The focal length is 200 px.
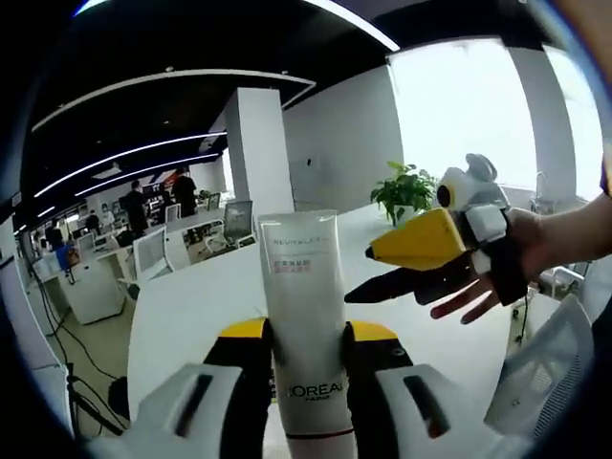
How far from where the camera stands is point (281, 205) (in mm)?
3081

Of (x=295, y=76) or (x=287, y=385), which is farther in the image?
(x=295, y=76)

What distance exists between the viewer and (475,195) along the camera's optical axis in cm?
13.0

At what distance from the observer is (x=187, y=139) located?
411.2 centimetres

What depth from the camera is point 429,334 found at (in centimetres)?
33.9

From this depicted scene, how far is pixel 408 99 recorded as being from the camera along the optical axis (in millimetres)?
1942

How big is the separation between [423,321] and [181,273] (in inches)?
39.17

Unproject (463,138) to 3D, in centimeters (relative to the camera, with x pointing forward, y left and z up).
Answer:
(161.7, -174.2, 103.5)

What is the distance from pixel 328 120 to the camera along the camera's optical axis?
2920 millimetres

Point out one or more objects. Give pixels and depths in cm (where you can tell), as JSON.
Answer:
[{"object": "white mesh chair", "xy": [545, 373]}, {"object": "white table", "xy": [192, 306], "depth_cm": 55.8}, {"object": "potted plant", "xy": [404, 189], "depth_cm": 93.0}]

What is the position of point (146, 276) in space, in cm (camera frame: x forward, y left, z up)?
(119.7, 131.5, -38.2)

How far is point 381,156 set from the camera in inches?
97.71

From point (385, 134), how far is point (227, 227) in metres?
2.321

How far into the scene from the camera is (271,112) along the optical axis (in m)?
2.693

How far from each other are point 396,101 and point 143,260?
321.6 centimetres

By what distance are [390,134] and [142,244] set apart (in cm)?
293.1

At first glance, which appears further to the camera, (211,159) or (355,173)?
(211,159)

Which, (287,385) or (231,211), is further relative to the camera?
(231,211)
